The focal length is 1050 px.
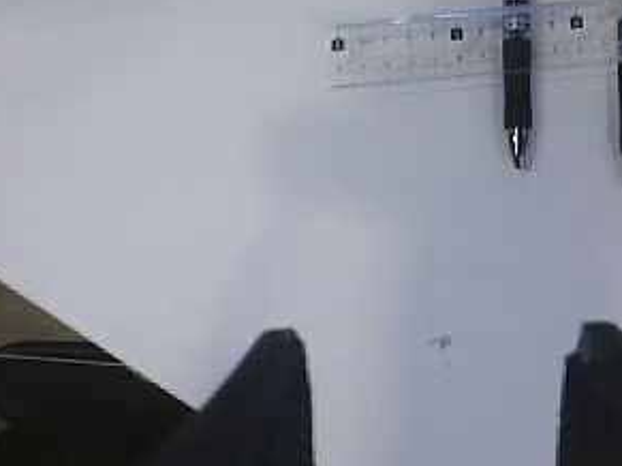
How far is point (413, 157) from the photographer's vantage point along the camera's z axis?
433 millimetres

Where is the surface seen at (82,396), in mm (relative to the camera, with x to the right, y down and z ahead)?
(-219, 157, 1081)

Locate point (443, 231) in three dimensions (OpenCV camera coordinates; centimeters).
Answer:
(5.4, 0.0, 42.6)

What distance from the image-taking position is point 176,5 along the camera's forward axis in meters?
0.465

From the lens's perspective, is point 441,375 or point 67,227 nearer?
point 441,375

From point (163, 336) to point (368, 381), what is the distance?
0.280ft

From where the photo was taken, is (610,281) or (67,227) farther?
(67,227)

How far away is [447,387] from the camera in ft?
1.362

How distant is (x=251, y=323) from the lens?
1.425 ft

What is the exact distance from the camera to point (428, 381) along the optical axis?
1.368 ft

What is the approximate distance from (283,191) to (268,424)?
1.139 ft

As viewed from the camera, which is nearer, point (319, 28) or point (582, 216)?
point (582, 216)

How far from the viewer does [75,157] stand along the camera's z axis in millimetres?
460

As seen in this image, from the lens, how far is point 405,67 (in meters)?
0.435

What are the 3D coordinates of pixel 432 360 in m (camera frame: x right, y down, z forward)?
(0.048, 0.050, 0.418)

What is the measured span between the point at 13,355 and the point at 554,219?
824 mm

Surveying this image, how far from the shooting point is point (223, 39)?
458 millimetres

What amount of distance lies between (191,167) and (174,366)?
3.21 inches

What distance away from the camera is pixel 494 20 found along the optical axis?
42.8 cm

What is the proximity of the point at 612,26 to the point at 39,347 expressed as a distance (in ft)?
2.772

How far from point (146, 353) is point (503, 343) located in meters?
0.143
